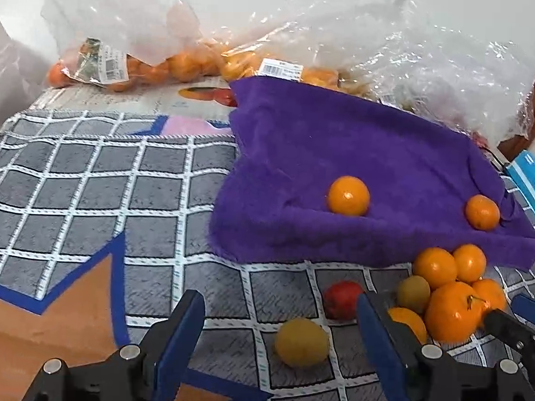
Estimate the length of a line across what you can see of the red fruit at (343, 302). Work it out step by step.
Real size ≈ 2.4 cm
Opposite edges: (343, 280), (343, 322)
Apparent size = 322 - 280 = 42 px
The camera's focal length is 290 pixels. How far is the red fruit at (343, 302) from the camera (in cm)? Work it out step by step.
Depth = focal length × real size / apparent size = 290 × 2.4 / 42 = 16.6 cm
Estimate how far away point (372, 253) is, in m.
0.185
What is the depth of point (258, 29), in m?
0.308
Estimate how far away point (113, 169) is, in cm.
19.3
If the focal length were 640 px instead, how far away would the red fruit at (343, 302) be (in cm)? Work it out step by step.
Depth = focal length × real size / apparent size = 640 × 2.4 / 42 = 36.6 cm
